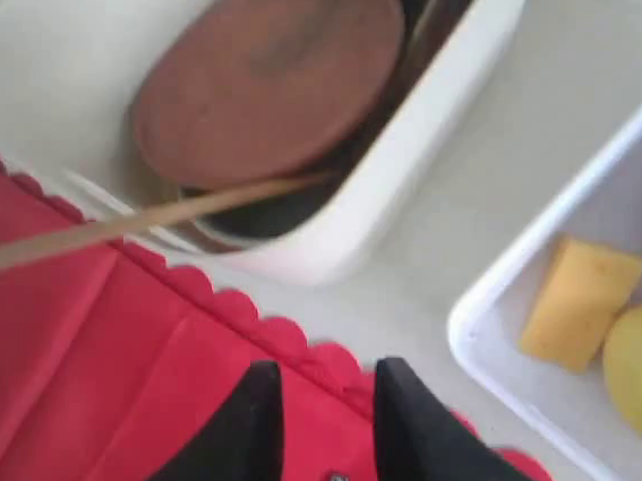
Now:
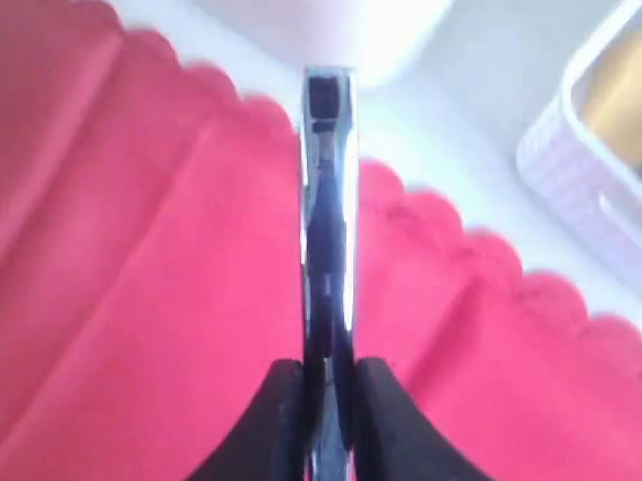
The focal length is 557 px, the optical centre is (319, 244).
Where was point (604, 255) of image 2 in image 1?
[569, 443]
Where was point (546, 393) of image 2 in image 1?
out of view
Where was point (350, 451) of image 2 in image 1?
moved
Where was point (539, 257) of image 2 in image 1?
[501, 443]
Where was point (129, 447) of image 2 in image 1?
out of view
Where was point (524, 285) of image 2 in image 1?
hidden
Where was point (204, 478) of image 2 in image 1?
on the gripper
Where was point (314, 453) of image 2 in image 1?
moved
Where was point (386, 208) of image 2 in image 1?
[342, 392]
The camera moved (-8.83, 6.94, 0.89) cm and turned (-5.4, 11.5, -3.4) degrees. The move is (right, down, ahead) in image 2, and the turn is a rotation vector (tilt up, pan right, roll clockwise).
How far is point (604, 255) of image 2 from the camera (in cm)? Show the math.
Match in image 1: (569, 443)
Lens distortion: small
With the camera's turn undone = (569, 443) rotated by (5.4, -11.5, 3.4) degrees = (430, 385)
Shift in x = 430 - 604 = -174 px
Pixels from centre = 430 - 319 = 111 px
Depth = (focal length * move right - pixels from centre * move ahead) / shift = (557 * (-8.83) - 111 * 0.89) / (-174) = (-4918.31 - 98.79) / (-174) = -5017.1 / (-174) = 28.8 cm
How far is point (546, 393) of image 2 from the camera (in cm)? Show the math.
Match in image 1: out of view, so can't triangulate
Depth by eye: about 28.8 cm
